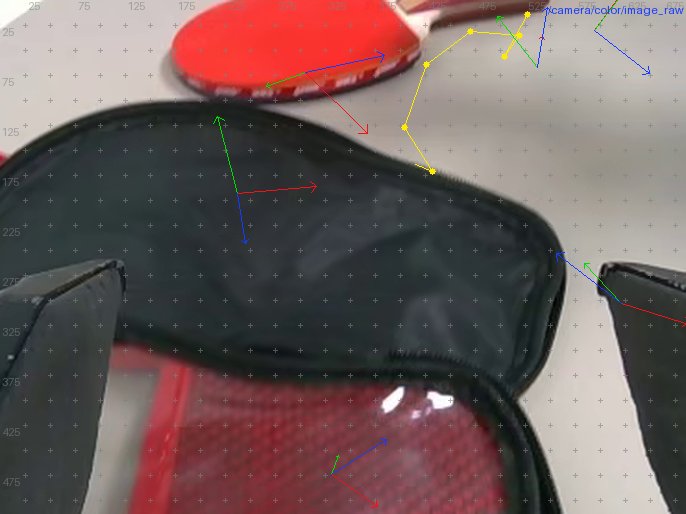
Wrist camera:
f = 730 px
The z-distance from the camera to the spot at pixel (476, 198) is 309 millimeters.
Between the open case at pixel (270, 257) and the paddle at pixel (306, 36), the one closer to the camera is the open case.
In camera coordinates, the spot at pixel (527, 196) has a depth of 334 millimeters.
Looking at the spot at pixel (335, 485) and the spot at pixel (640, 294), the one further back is the spot at pixel (335, 485).
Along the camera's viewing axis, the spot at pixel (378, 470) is 212 millimeters out.
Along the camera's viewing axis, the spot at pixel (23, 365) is 67 millimeters out.
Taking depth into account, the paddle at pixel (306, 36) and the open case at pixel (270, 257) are 212 millimeters apart.
